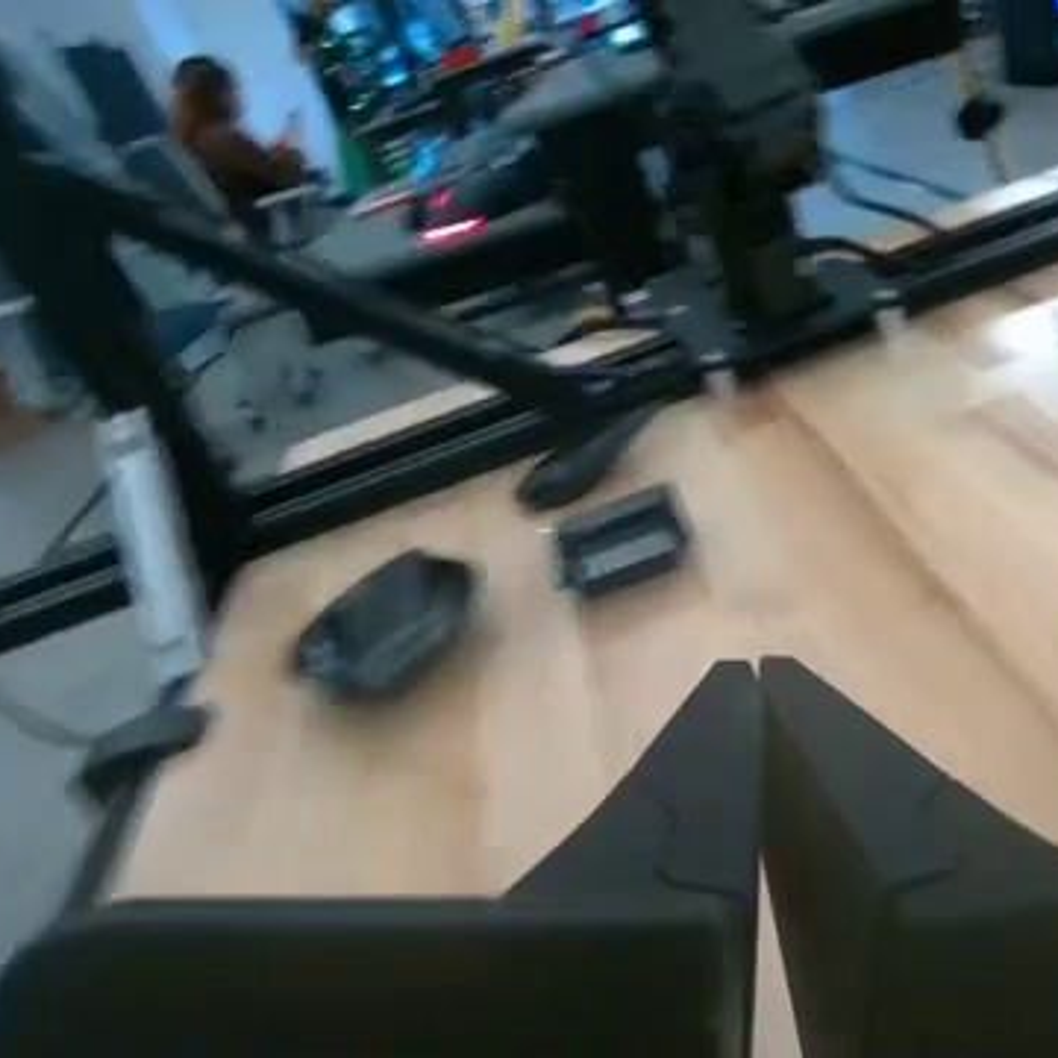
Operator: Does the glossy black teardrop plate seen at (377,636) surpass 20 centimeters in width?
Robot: nope
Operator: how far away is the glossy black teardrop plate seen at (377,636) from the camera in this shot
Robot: Approximately 41.3 centimeters.
